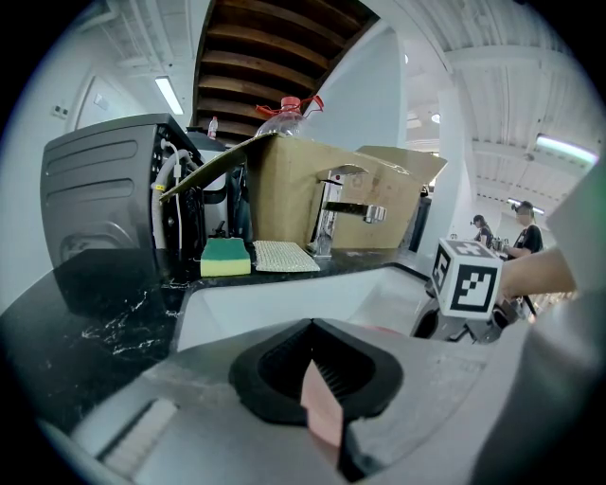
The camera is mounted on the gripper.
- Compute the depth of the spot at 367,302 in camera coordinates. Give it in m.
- 0.323 m.
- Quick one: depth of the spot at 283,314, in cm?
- 22.0 cm.
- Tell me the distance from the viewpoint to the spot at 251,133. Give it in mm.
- 1534 mm.
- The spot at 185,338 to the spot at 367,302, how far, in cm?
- 35.4 cm.
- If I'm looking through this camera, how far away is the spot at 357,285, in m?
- 0.294 m.
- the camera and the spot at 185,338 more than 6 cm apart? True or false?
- True.
